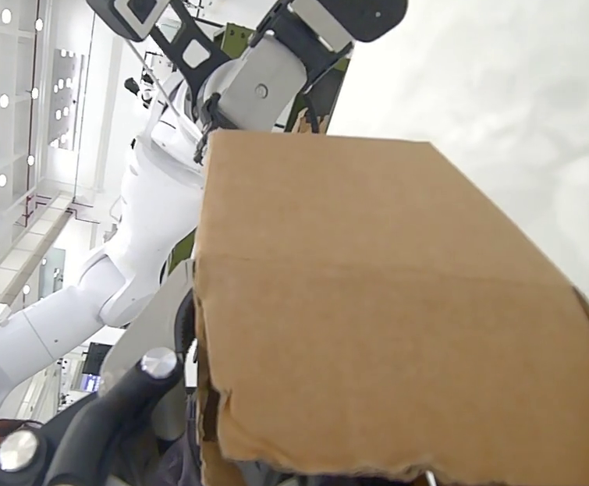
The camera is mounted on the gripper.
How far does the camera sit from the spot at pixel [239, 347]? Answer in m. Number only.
0.063

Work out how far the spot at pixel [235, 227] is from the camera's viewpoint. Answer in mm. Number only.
78

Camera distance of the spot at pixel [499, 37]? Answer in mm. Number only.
362

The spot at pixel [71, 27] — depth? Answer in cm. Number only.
577.9

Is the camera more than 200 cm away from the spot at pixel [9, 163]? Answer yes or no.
yes

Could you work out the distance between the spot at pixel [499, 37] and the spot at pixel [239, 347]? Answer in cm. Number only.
41.1

